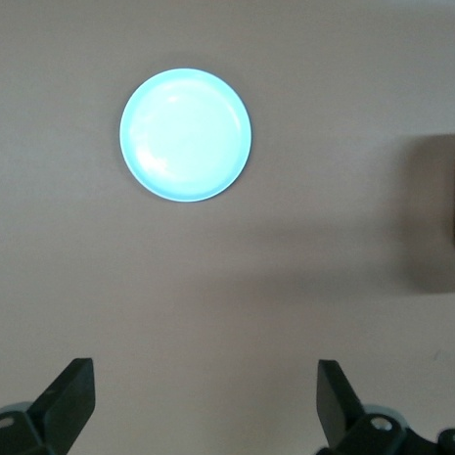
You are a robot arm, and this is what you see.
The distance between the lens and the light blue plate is 549 mm.
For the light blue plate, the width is 186 mm.
